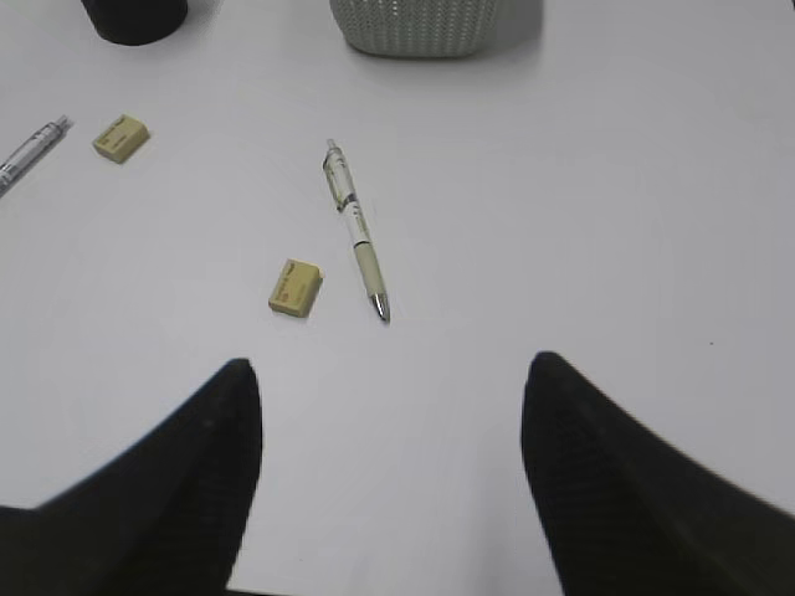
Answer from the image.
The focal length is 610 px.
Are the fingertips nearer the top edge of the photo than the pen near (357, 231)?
no
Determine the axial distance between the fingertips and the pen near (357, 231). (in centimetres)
27 cm
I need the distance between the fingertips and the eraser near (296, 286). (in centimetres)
26 cm
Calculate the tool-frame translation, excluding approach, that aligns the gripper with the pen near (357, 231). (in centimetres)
2 cm to the left; 6 cm down
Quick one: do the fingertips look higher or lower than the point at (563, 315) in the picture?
lower
